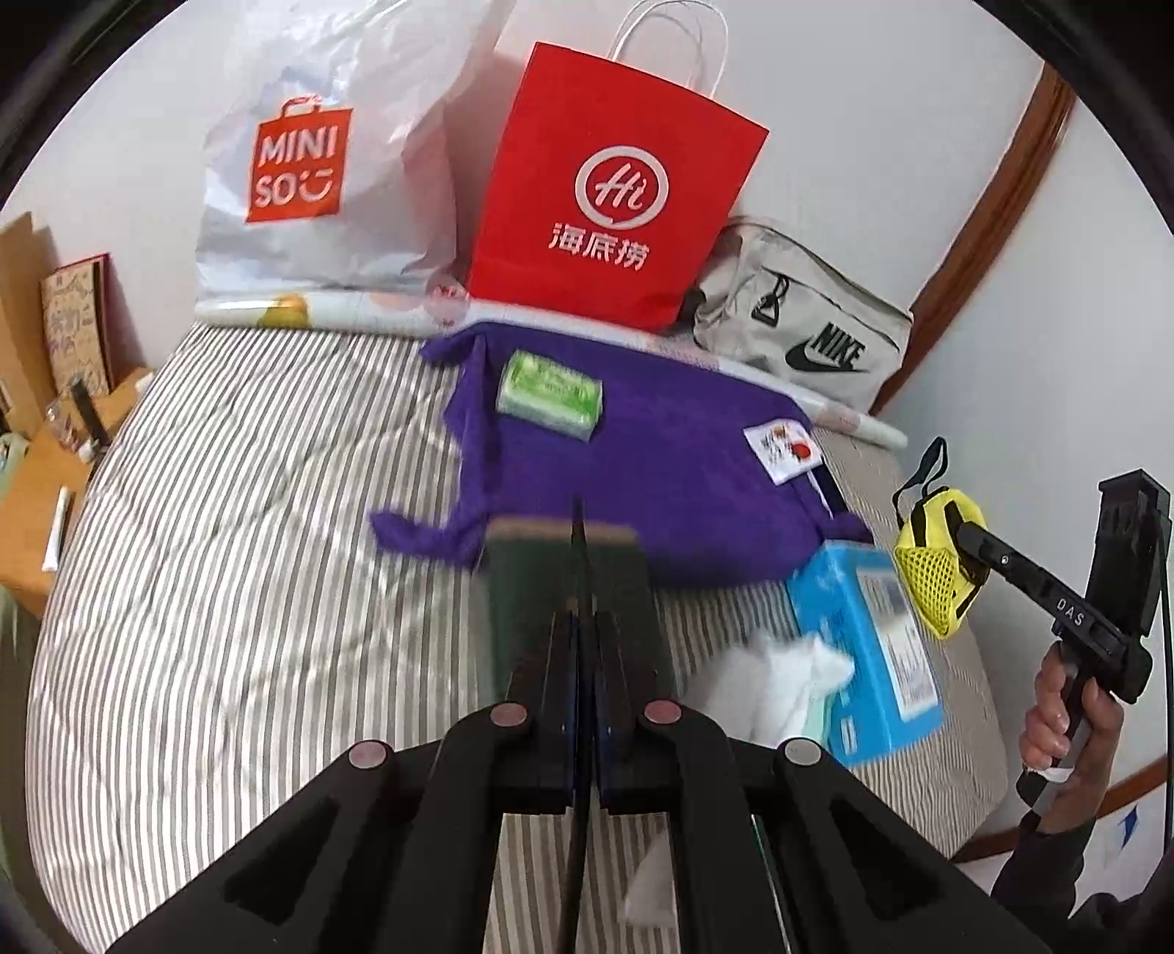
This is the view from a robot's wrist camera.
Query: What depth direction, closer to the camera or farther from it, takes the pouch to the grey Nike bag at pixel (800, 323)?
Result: farther
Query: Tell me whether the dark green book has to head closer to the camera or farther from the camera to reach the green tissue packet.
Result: farther
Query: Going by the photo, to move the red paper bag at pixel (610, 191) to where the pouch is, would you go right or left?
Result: right
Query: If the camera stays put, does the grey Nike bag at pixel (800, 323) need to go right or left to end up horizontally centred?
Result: left
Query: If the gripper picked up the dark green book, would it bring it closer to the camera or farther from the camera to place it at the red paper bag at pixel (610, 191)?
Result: farther
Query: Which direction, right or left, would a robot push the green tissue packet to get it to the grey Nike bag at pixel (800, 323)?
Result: right
